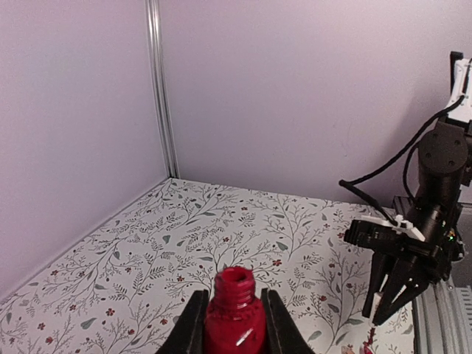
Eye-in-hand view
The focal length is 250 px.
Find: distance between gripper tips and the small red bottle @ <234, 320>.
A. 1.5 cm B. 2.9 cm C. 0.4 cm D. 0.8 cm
B
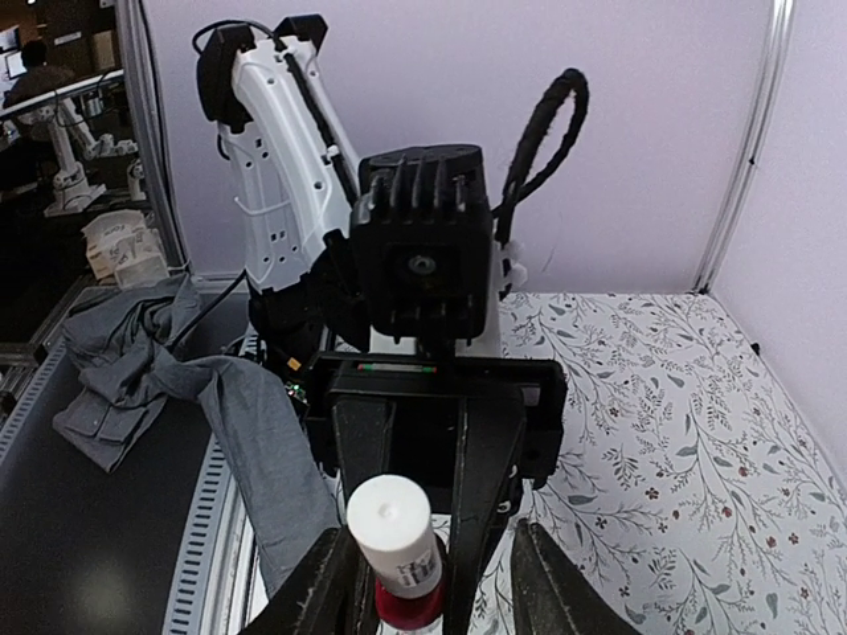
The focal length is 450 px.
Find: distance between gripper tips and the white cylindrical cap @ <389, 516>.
2.8 cm
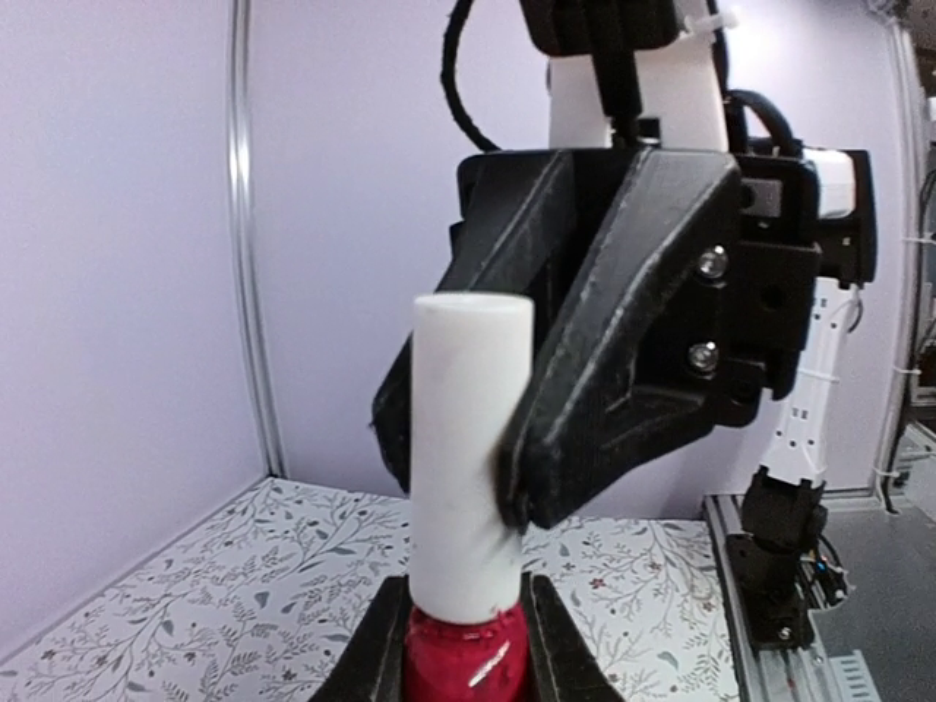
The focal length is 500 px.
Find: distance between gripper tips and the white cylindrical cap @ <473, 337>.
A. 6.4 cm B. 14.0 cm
A
